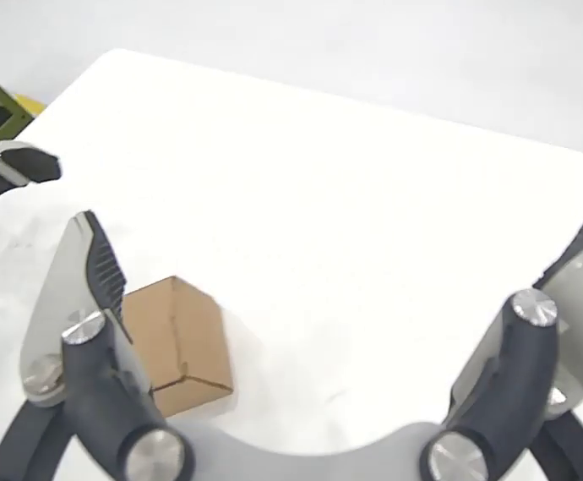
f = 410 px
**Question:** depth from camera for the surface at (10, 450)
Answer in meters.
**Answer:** Around 0.080 meters.

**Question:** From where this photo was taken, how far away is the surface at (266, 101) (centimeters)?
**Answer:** It's 51.3 centimeters away.

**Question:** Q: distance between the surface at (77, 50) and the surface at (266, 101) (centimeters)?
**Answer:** approx 204.3 centimeters

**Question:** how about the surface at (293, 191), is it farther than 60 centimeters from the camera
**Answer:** no

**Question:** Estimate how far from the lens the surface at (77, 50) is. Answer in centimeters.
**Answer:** Roughly 203.9 centimeters from the viewpoint.

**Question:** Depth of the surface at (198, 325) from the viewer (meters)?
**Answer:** Approximately 0.353 meters.

